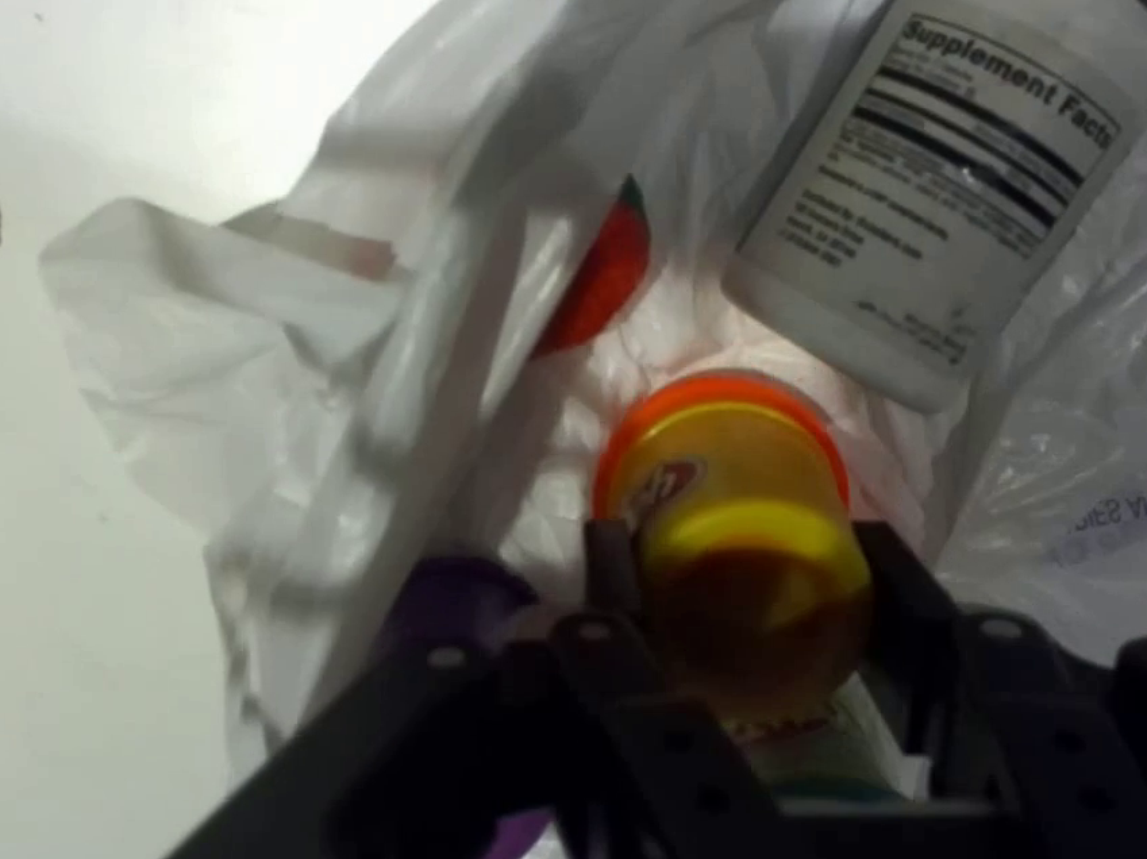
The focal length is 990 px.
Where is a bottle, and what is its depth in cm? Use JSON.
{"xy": [949, 178], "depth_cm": 14.9}
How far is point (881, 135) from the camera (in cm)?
15.3
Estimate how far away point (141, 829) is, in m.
0.251
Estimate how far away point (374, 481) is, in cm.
13.2
